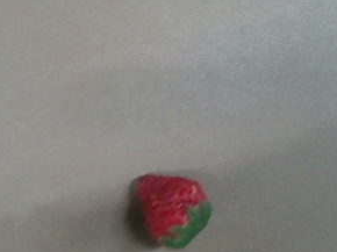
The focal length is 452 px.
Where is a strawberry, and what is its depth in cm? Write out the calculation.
Pixel: (170, 208)
Edges: (164, 176), (188, 244)
Apparent size = √((188 − 164)² + (244 − 176)²) = 72 px
Real size ≈ 3.2 cm
Depth = focal length × real size ÷ apparent size = 452 × 3.2 ÷ 72 = 20.1 cm
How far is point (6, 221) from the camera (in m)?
0.212
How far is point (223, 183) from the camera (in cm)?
23.2
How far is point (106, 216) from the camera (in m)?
0.221
